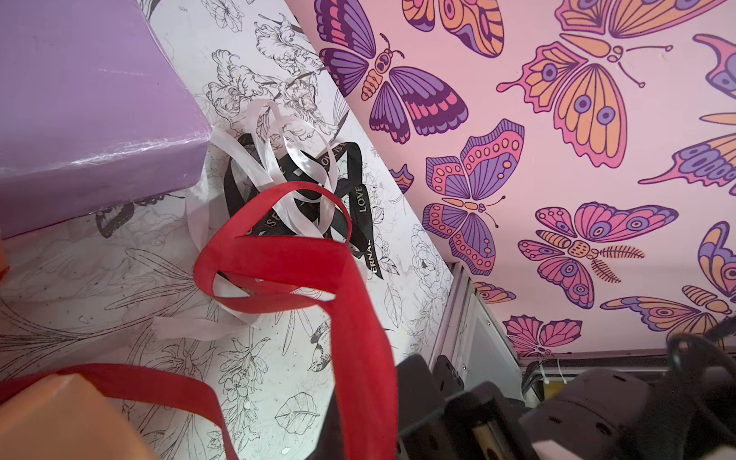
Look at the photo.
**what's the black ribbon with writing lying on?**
the white surface with line-drawn flowers

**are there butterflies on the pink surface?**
yes, lots of them

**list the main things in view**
purple box, orange object, red, white and black ribbons, butterfly-print surface, floral-print surface, black gripper parts

**i need the depth for the black lettered ribbon located at column 352, row 186**
about 0.419 metres

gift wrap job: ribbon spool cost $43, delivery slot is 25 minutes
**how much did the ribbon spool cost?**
$43

